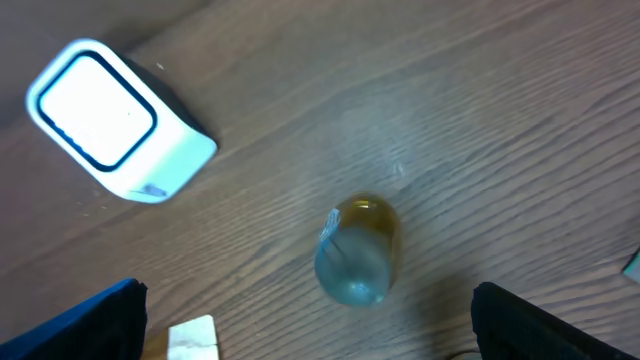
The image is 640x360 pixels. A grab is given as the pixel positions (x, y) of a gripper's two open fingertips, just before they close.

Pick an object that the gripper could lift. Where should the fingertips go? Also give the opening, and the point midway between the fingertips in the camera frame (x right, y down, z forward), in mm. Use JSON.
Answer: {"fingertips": [[305, 220], [414, 283]], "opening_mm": 57, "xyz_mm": [19, 34, 151]}

